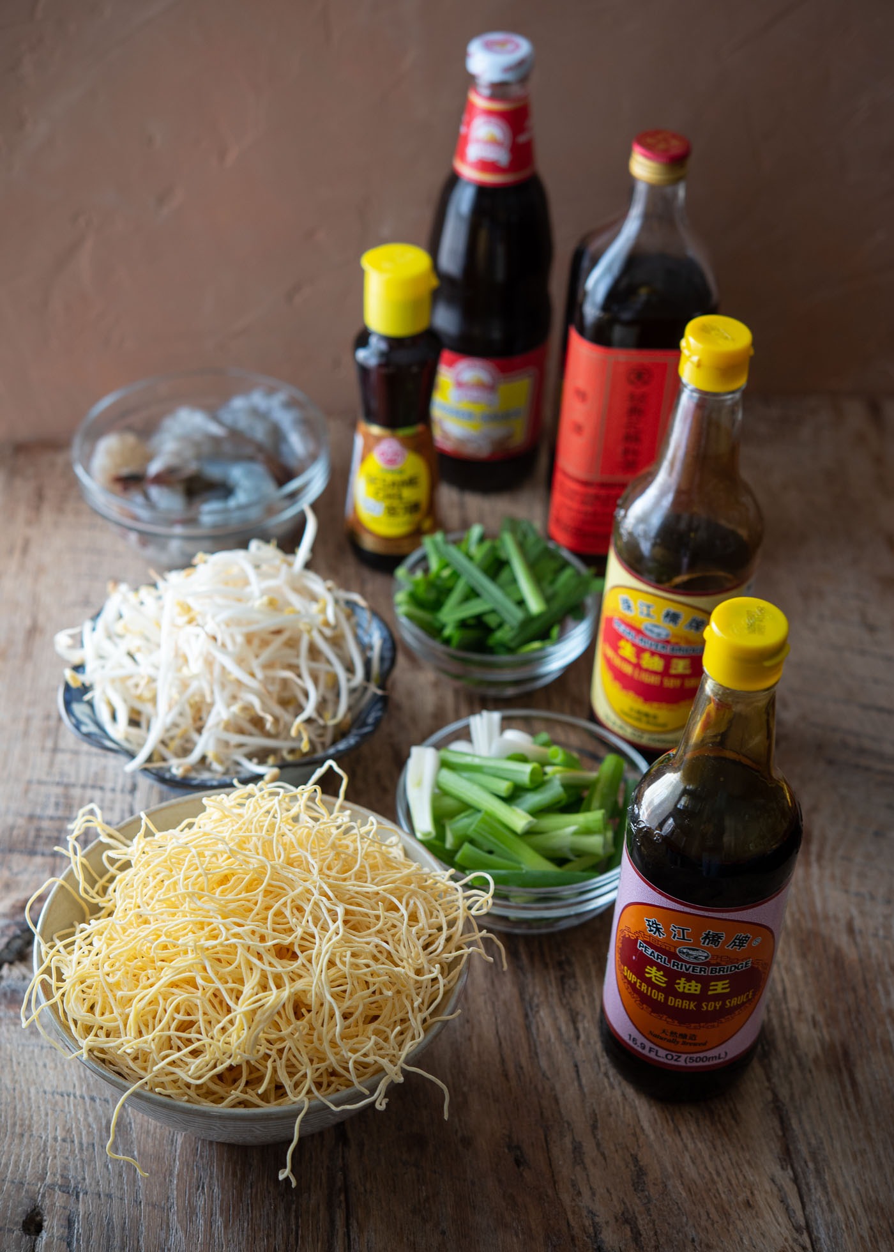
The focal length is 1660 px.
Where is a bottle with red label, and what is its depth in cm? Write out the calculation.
Pixel: (706, 874)
Opposite edges: (665, 1095), (755, 600)
Apparent size = √((755 − 665)² + (1095 − 600)²) = 503 px
True size ≈ 19.6 cm
Depth = focal length × true size ÷ apparent size = 1660 × 19.6 ÷ 503 = 64.7 cm
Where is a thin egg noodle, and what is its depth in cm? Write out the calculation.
Pixel: (255, 955)
Opposite edges: (34, 978), (488, 937)
Apparent size = √((488 − 34)² + (978 − 937)²) = 456 px
True size ≈ 18.2 cm
Depth = focal length × true size ÷ apparent size = 1660 × 18.2 ÷ 456 = 66.3 cm
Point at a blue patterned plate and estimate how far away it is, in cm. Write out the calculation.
Pixel: (287, 770)
Opposite edges: (79, 738), (384, 692)
Apparent size = √((384 − 79)² + (738 − 692)²) = 308 px
True size ≈ 15.4 cm
Depth = focal length × true size ÷ apparent size = 1660 × 15.4 ÷ 308 = 83.0 cm
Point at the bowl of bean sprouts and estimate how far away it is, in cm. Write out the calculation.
Pixel: (228, 670)
Opposite edges: (60, 688), (393, 653)
Apparent size = √((393 − 60)² + (688 − 653)²) = 335 px
True size ≈ 17.0 cm
Depth = focal length × true size ÷ apparent size = 1660 × 17.0 ÷ 335 = 84.2 cm
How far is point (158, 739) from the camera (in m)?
0.819
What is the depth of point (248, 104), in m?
1.004
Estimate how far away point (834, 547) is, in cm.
102.1
